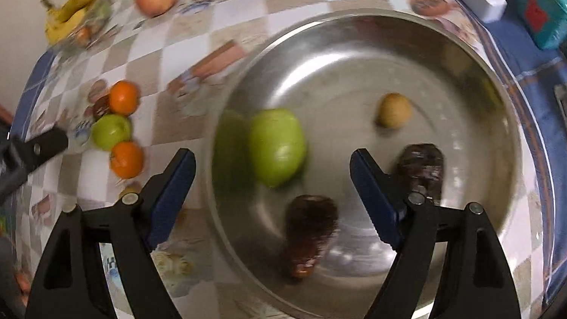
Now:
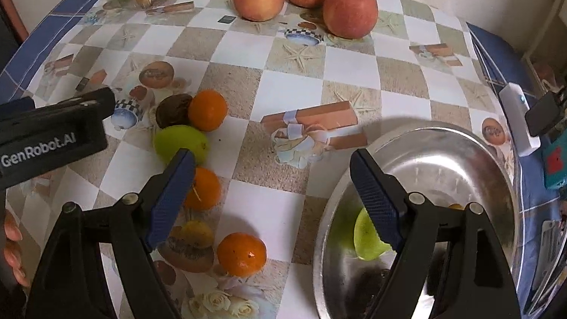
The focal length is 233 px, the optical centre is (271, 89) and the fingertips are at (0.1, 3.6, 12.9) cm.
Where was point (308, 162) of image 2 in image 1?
[207, 107]
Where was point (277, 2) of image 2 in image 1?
out of view
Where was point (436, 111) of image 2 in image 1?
[337, 8]
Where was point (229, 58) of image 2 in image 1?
[140, 52]
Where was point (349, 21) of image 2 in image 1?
out of view
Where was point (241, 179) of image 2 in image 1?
[157, 143]
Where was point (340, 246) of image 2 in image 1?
[256, 185]
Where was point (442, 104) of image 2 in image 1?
[345, 0]
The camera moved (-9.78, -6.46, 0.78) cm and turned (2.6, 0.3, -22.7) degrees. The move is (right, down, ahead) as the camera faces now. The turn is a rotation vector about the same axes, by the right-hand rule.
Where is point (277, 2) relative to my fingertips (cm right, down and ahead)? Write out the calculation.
In image 1: out of view, so can't triangulate
Depth by eye ≈ 29.6 cm
Right of the camera ≈ 0.9 cm
Down from the camera ≈ -11.7 cm
From the fingertips = (right, down, depth) − fingertips = (0.9, -11.7, 29.6) − (0.1, 3.6, 12.9) = (0.8, -15.3, 16.7) cm
Would closing now pinch that exact spot? no
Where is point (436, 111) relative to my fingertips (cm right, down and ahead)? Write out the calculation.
In image 1: (337, 8)
Lens distortion: too large to triangulate
Depth by eye ≈ 21.6 cm
Right of the camera ≈ 18.8 cm
Down from the camera ≈ 2.5 cm
From the fingertips = (right, down, depth) − fingertips = (18.8, 2.5, 21.6) − (0.1, 3.6, 12.9) = (18.7, -1.1, 8.7) cm
Would closing now pinch that exact spot? no
